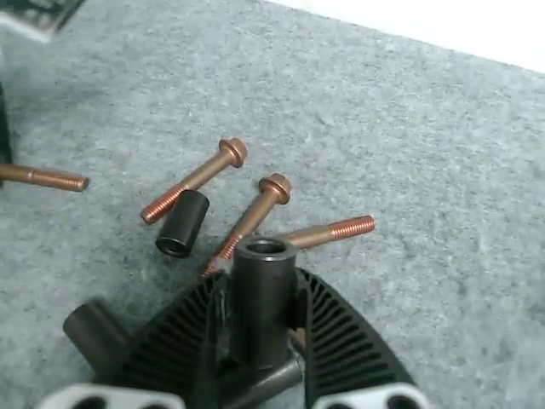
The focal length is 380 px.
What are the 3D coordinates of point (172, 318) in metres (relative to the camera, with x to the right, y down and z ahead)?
(-0.028, 0.029, 0.098)

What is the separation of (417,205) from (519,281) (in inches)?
2.62

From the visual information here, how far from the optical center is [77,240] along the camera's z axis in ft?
0.657

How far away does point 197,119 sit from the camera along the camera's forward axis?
10.71 inches

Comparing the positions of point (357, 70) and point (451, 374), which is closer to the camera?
point (451, 374)

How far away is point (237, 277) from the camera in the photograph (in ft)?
0.386

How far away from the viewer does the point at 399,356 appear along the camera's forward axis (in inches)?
6.90

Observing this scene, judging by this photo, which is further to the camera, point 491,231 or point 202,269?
point 491,231

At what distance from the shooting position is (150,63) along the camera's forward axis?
0.315m

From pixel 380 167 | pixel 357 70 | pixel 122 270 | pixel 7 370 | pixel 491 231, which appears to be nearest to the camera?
pixel 7 370

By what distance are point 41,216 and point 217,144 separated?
0.360ft

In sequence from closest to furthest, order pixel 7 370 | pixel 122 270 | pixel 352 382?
pixel 352 382
pixel 7 370
pixel 122 270

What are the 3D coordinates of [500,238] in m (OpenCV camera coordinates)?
(0.127, 0.020, 0.225)

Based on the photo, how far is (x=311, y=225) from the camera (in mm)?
219

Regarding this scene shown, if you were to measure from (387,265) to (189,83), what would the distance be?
204 millimetres

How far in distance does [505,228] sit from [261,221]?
0.147 meters

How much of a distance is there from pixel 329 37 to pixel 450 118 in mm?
146

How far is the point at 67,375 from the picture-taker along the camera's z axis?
160 mm

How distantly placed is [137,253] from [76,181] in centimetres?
6.2

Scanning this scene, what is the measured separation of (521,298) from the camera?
20.0 cm

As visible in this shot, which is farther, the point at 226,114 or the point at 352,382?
the point at 226,114

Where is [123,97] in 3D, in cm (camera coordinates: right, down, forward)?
(-11.7, -7.9, 28.3)

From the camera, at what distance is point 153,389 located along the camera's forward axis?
7.6 centimetres
